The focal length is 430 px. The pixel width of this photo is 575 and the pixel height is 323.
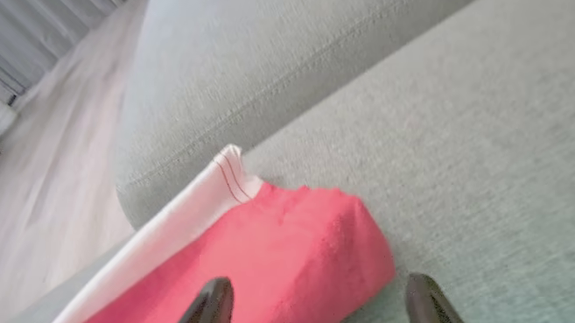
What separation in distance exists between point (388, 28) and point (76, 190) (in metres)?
1.445

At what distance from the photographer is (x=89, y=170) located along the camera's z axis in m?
1.610

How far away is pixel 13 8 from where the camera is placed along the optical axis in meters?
3.303

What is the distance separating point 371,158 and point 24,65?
3.905 metres

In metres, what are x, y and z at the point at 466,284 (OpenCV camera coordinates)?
(0.055, 0.037, 0.125)

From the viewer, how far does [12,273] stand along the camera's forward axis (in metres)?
1.430

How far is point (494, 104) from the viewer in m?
0.178

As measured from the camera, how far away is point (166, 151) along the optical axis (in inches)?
17.65

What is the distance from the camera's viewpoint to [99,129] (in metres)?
1.840

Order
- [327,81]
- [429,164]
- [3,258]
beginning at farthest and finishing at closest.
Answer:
[3,258], [327,81], [429,164]

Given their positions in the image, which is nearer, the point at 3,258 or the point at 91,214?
the point at 91,214

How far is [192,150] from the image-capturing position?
0.437m

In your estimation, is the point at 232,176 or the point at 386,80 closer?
the point at 232,176

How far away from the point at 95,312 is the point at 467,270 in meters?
0.155

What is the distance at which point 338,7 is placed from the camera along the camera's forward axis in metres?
0.406

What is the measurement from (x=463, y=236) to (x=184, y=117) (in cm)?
35.5

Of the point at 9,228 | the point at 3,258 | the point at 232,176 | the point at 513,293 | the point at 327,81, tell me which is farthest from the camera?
the point at 9,228

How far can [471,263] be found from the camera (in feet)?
0.424

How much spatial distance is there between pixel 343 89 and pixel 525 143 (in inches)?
5.14

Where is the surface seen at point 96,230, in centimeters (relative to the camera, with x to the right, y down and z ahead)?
(-54.9, 19.9, 126.0)

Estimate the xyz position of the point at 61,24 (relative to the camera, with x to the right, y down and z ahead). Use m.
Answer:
(-1.597, -0.945, 3.395)

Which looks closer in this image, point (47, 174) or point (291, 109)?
point (291, 109)

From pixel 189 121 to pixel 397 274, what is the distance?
339 mm
